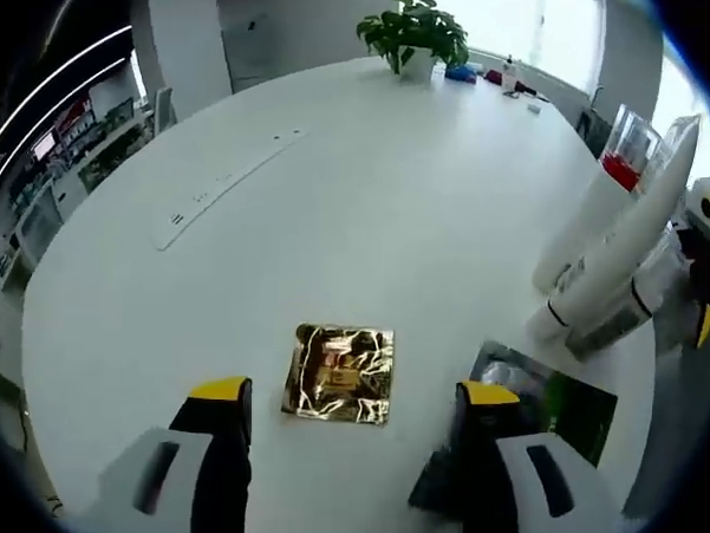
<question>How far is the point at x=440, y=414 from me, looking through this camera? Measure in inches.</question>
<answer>The point at x=440, y=414 appears at a camera distance of 5.0 in.</answer>
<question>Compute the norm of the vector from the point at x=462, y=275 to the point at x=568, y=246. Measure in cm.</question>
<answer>A straight line from the point at x=462, y=275 to the point at x=568, y=246 would be 8.9 cm long.</answer>
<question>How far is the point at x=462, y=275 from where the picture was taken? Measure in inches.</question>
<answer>The point at x=462, y=275 lies at roughly 7.3 in from the camera.</answer>
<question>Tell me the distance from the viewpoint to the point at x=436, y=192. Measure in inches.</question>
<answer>Relative to the camera, the point at x=436, y=192 sits at a depth of 9.8 in.</answer>
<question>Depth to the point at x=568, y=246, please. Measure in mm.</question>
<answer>The point at x=568, y=246 sits 125 mm from the camera.</answer>
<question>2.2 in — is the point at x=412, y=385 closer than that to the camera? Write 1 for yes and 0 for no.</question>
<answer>0</answer>
